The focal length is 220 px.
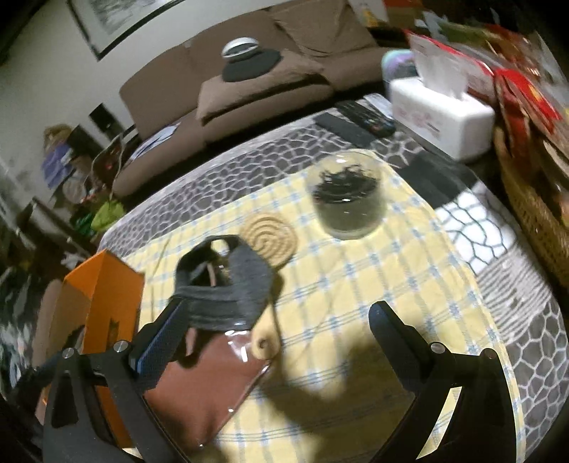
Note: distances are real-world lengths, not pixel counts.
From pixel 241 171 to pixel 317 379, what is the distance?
14.80 inches

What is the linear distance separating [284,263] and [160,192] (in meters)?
0.444

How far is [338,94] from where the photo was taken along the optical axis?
0.809 m

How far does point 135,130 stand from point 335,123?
62.13 inches

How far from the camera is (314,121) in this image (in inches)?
16.89

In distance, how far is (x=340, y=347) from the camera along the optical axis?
175mm

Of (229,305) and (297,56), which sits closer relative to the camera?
(229,305)

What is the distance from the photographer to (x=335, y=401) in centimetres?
14.5

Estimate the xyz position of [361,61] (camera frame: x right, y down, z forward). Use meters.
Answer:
(0.398, -0.847, 0.754)

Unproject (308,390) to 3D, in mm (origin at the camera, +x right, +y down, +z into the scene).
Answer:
(26, 137, 160)

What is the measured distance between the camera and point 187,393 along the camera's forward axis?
18.3 centimetres

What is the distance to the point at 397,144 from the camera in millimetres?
301

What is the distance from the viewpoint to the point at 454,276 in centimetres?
16.3

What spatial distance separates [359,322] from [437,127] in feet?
0.924

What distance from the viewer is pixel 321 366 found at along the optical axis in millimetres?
170

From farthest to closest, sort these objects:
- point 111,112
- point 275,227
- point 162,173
point 111,112, point 162,173, point 275,227

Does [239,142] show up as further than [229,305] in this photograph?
Yes

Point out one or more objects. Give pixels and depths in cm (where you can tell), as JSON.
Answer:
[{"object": "white tissue box", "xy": [441, 114], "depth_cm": 20.1}, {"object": "wicker basket", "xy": [533, 199]}, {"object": "woven round coaster", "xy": [269, 237], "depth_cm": 28.0}, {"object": "pouch", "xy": [199, 388], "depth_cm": 18.4}]
